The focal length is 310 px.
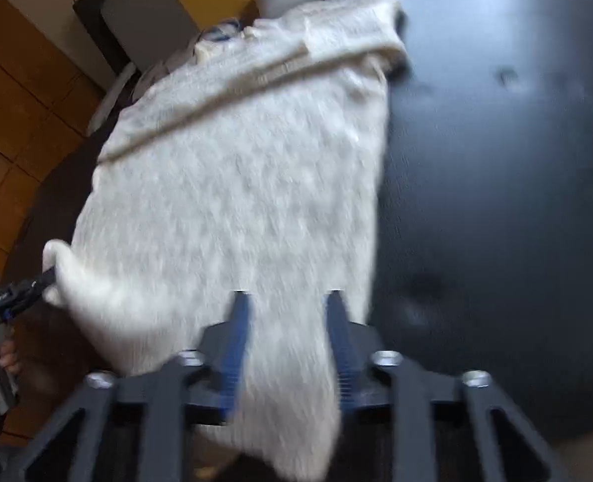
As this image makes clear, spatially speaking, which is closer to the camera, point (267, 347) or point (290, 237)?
point (267, 347)

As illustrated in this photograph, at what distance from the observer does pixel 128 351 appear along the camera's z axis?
230 mm

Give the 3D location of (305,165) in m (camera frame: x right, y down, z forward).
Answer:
(0.007, -0.056, 0.227)

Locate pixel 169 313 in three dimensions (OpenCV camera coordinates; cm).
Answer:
(-10.0, 5.9, 22.3)

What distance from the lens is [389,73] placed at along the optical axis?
0.25m

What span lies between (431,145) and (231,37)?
96.0 cm

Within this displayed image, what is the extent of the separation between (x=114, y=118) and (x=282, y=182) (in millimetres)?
761

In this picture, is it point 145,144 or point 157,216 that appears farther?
point 145,144

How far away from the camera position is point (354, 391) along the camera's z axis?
0.233ft

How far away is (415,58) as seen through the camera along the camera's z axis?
0.24 meters

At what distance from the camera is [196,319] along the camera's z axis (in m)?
0.21

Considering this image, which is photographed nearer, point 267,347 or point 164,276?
point 267,347

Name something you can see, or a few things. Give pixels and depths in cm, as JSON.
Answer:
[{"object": "table", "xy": [538, 139], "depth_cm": 15.4}, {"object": "sweater", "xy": [240, 188], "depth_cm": 25.0}]

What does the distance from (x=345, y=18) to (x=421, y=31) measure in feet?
0.31

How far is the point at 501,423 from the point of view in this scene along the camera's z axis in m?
0.05

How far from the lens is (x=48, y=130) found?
112.3 cm

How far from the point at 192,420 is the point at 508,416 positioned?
0.08 m

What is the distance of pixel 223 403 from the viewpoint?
69 mm
